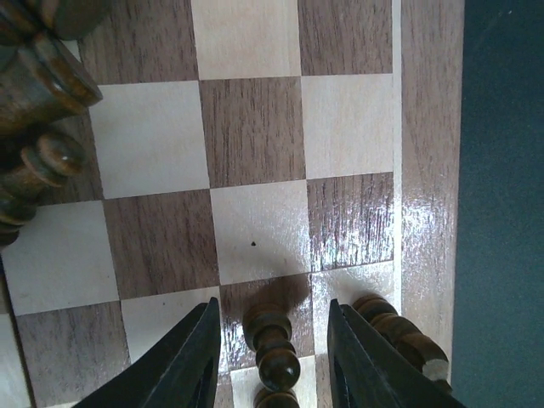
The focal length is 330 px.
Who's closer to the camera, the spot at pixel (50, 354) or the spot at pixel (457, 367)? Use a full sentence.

Out of the spot at pixel (50, 354) and the spot at pixel (457, 367), closest to the camera is the spot at pixel (50, 354).

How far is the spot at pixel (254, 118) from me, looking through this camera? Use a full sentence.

The distance from the camera to the spot at pixel (254, 118) is 97 mm.

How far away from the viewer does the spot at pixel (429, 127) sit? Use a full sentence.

In this image, the depth of the spot at pixel (429, 127) is roughly 109 mm.

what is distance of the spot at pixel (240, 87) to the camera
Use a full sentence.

In this image, the depth of the spot at pixel (240, 87) is roughly 95 mm.

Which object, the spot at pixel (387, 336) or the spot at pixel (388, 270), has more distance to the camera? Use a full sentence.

Between the spot at pixel (387, 336) and the spot at pixel (388, 270), the object deeper in the scene is the spot at pixel (388, 270).

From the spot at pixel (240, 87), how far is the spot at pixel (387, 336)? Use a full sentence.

Between the spot at pixel (240, 87) and the spot at pixel (387, 336), the distance is 82 mm.

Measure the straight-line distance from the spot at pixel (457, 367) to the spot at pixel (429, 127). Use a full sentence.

The estimated distance from the spot at pixel (429, 127) to the spot at pixel (457, 367) is 122 mm.

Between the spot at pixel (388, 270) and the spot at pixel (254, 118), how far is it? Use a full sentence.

The direct distance between the spot at pixel (254, 118) and the spot at pixel (388, 270) works out to 68 mm.

